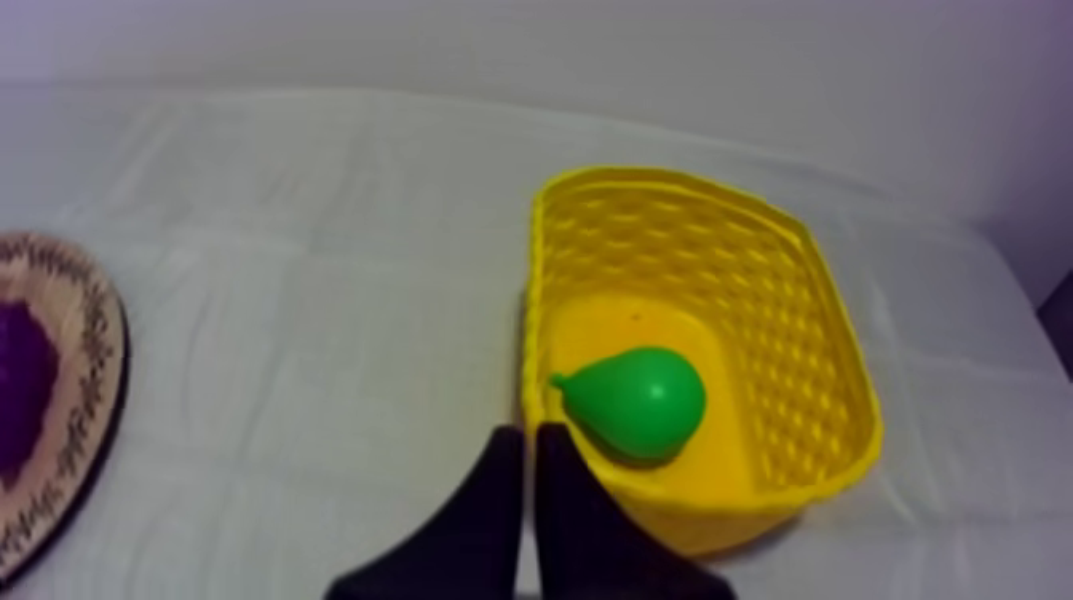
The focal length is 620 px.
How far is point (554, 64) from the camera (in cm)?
55.2
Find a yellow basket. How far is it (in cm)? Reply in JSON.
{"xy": [676, 267], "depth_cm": 41.9}
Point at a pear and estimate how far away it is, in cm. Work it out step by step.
Pixel: (634, 394)
Edge pixels: (584, 425), (702, 387)
Span in pixels = √((702 - 584)² + (425 - 387)²) = 124 px
Real span ≈ 7.0 cm
Distance from the camera = focal length × real span / span in pixels = 620 × 7.0 / 124 = 35.0 cm
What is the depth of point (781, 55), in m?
0.538
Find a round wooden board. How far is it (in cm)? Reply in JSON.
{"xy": [50, 275], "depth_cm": 33.5}
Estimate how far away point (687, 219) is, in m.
0.392
